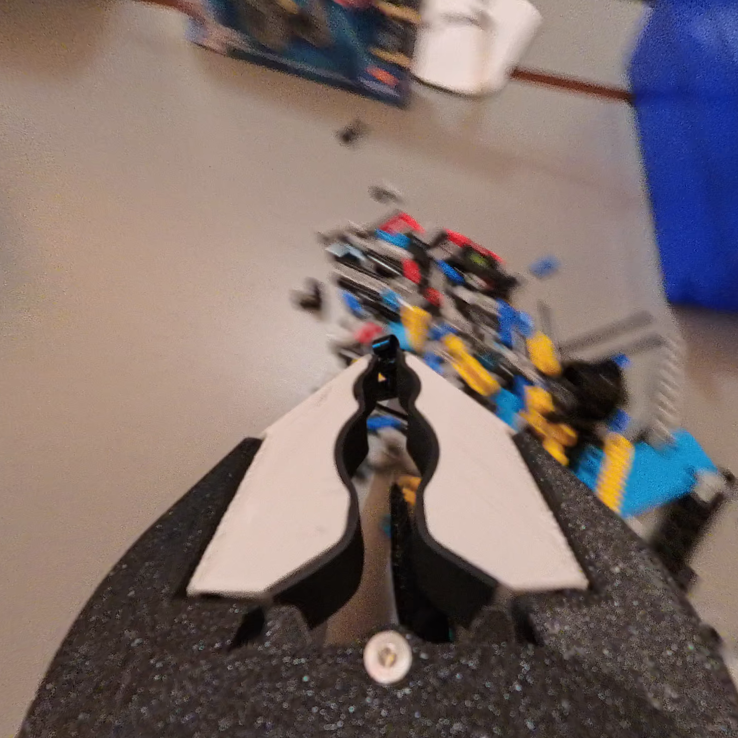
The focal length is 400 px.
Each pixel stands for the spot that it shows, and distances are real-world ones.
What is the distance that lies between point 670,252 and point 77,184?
35.9 centimetres

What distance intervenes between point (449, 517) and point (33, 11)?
511 mm

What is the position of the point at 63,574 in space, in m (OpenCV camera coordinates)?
(-0.119, 0.082, 0.161)

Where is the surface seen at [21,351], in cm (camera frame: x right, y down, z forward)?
(-16.9, -0.6, 21.1)

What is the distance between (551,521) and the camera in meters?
0.070

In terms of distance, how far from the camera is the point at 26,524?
0.170 meters

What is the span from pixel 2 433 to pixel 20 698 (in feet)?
0.352

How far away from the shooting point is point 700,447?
0.178 metres

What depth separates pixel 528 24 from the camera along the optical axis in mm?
373

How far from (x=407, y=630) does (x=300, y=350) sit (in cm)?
13.7

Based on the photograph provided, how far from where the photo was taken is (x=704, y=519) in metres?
0.161

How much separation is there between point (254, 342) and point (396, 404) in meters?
0.082

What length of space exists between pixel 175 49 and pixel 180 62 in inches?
0.76

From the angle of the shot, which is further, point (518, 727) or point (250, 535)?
point (250, 535)

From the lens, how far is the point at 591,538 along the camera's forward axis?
66 mm

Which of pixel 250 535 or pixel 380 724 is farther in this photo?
pixel 250 535

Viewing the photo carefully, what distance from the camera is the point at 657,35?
29.8 centimetres

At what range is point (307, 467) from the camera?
8.6 centimetres

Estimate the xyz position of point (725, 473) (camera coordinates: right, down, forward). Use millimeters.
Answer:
(165, 49, 172)

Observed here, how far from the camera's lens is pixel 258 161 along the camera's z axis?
0.933ft

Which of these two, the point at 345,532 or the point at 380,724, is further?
the point at 345,532
